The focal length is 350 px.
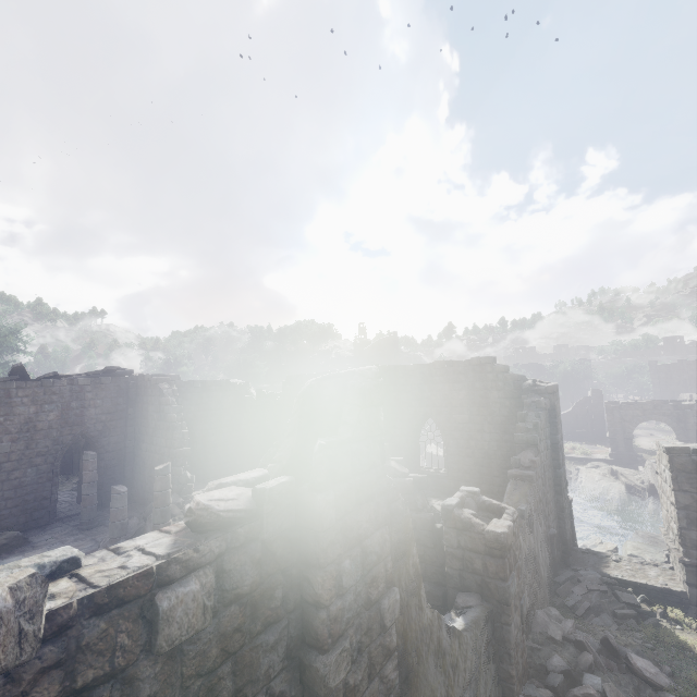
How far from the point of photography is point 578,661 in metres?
8.39

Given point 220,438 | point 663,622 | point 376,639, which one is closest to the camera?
point 376,639

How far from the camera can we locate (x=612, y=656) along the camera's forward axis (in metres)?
9.05

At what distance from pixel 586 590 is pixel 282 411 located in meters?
19.9

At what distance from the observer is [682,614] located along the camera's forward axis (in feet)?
37.3

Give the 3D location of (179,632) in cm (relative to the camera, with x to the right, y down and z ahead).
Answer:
(-119, 199, 245)

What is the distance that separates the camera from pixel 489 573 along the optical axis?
7.54 meters

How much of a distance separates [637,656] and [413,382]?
13.0m

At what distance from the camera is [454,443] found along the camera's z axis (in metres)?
18.1

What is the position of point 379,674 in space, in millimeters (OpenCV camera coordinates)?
(341, 3587, 3832)

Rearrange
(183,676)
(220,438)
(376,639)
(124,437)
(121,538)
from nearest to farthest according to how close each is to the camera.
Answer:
(183,676) < (376,639) < (121,538) < (124,437) < (220,438)

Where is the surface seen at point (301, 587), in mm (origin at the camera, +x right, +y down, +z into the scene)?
(-471, 2375, 3463)

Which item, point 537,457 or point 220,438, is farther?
point 220,438

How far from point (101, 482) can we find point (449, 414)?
1881 centimetres

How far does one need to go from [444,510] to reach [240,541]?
6504 mm

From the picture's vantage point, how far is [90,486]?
15750 millimetres

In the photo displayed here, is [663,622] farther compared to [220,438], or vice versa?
[220,438]

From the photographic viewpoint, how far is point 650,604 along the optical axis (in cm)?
1223

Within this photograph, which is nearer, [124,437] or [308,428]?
[308,428]

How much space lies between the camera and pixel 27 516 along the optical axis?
1623cm

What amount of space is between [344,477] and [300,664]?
1.75 metres

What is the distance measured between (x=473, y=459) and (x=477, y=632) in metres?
11.6

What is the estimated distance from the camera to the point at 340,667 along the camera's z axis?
131 inches
